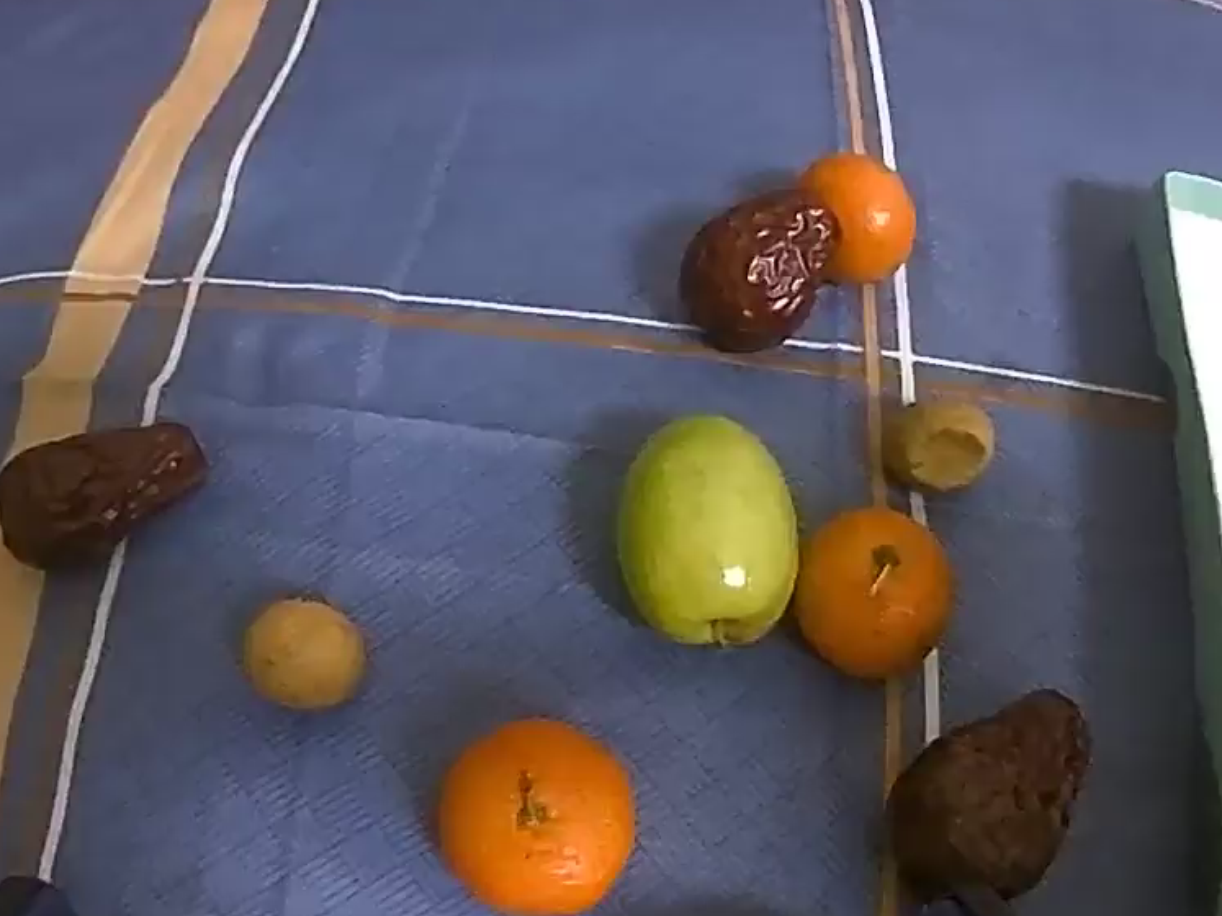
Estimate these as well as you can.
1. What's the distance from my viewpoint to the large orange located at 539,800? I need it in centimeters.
18.1 centimeters
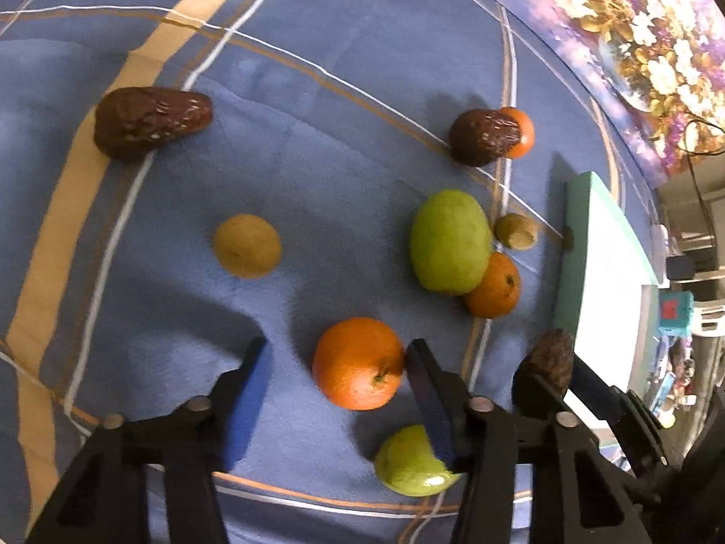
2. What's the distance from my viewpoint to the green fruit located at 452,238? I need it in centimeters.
12.2 centimeters
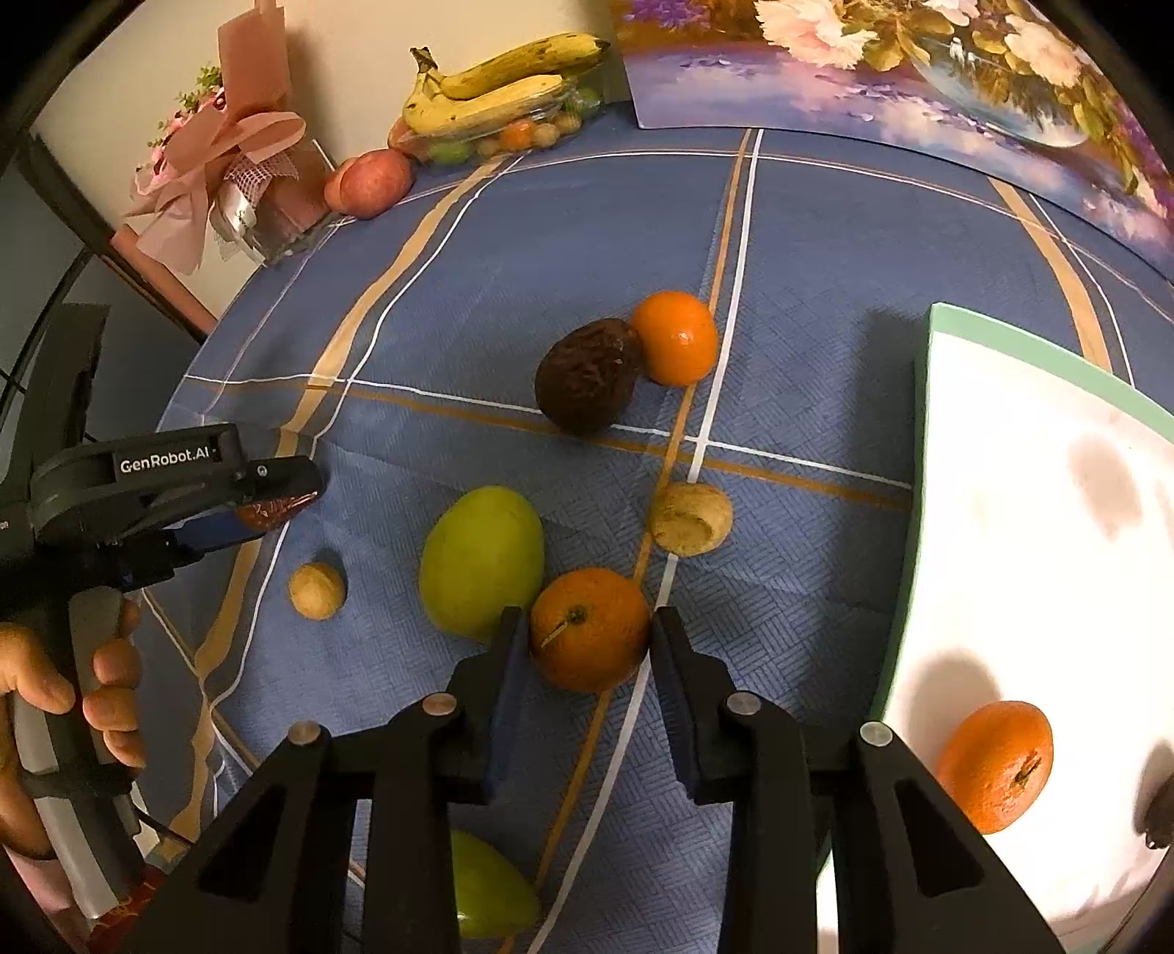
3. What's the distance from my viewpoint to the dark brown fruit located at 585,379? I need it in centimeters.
14.3 centimeters
